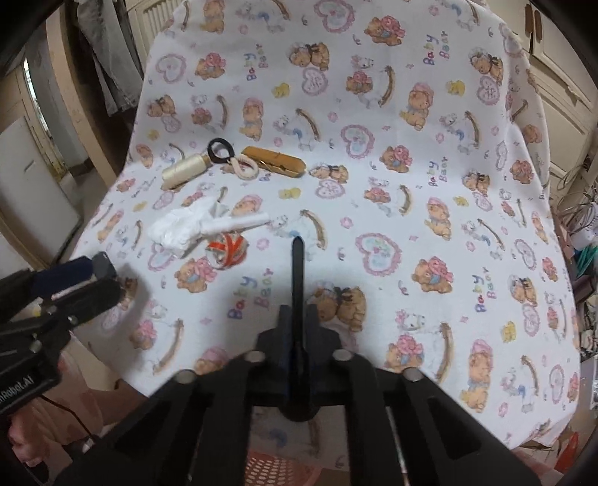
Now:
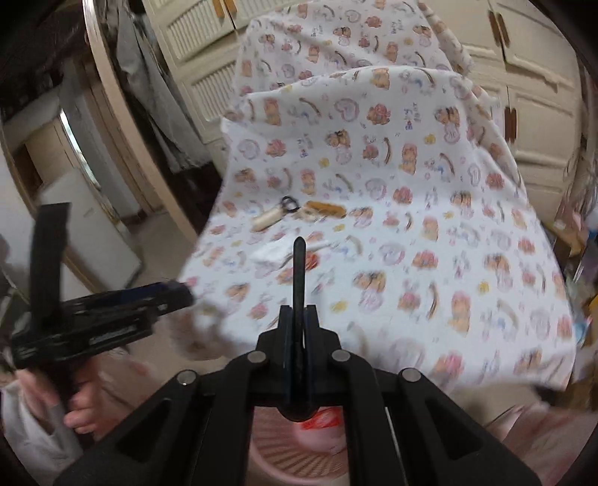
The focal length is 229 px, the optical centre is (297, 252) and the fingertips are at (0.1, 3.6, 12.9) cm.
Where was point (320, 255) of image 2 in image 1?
[250, 239]
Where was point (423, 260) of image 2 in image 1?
[432, 272]
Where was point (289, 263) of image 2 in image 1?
[197, 249]
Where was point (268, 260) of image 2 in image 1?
[166, 240]
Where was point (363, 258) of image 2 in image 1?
[327, 254]
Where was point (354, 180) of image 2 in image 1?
[325, 122]
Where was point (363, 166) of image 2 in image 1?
[344, 103]
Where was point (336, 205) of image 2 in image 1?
[290, 157]
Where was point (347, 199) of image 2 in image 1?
[309, 149]
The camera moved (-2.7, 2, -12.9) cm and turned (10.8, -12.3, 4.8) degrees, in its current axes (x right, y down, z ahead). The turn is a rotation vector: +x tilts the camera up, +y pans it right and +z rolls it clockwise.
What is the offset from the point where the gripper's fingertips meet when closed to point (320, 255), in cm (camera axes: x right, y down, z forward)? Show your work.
In image 1: (250, 239)
Lens distortion: small
Without the rotation = (250, 239) rotated by (-10.8, 12.3, -4.8) degrees = (301, 284)
Shift in y = 284 - 255 = 29 px
Pixels from centre = 284 - 252 = 32 px
Depth = (focal length * move down - pixels from centre * move ahead) / shift = (229 * 2 - 32 * (-12.9)) / 29 = (458 - (-412.8)) / 29 = 870.8 / 29 = 30.0 cm
Right of the camera = (x - centre x) * depth / focal length = (320 - 297) * 30.0 / 229 = 3.0 cm
Down from the camera = (y - centre y) * depth / focal length = (255 - 252) * 30.0 / 229 = 0.4 cm
From the fingertips = (right, down, depth) - fingertips = (3.0, 0.4, 30.0) - (0.1, 3.6, 12.9) = (2.9, -3.2, 17.1) cm
If I closed now, would that point be between the fingertips? no
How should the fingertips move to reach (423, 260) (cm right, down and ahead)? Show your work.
In image 1: (432, 272)
Lens distortion: large, but it has little effect on this depth
Without the rotation = (432, 272) rotated by (-10.8, 12.3, -4.8) degrees = (519, 308)
Shift in x = 519 - 423 = 96 px
Pixels from centre = 519 - 297 = 222 px
Depth = (focal length * move right - pixels from centre * move ahead) / shift = (229 * (-2.7) - 222 * (-12.9)) / 96 = (-618.3 - (-2863.8)) / 96 = 2245.5 / 96 = 23.4 cm
Right of the camera ≈ 14.5 cm
Down from the camera ≈ 0.9 cm
From the fingertips = (right, down, depth) - fingertips = (14.5, 0.9, 23.4) - (0.1, 3.6, 12.9) = (14.4, -2.7, 10.5) cm
If I closed now, would that point be between the fingertips? no
